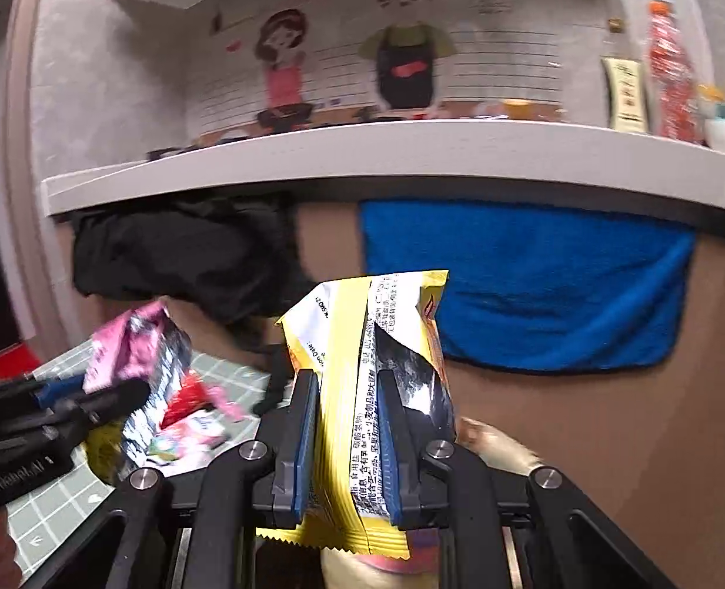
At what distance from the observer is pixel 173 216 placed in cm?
49.0

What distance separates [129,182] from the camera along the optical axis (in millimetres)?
499

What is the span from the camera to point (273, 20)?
0.872m

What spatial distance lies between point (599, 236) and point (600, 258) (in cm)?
2.1

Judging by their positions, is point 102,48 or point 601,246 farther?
point 102,48

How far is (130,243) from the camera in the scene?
55.4 centimetres

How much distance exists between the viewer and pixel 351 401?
0.349 feet

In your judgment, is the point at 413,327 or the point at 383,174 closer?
the point at 413,327

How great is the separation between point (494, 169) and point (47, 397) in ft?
1.208

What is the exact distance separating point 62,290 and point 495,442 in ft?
3.683

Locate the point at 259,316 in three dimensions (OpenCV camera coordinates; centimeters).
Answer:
(-14.7, 3.2, 50.2)

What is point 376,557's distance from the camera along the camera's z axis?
239mm

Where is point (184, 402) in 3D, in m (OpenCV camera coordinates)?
(-0.222, 0.138, 0.402)

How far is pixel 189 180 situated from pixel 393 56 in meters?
0.677

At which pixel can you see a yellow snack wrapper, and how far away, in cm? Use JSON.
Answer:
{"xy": [377, 352], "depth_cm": 11.9}

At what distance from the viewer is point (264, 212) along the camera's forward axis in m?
0.389

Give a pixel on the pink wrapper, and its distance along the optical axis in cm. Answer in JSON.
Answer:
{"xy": [142, 358], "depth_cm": 16.2}

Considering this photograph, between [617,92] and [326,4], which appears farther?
[326,4]

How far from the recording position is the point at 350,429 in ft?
0.328
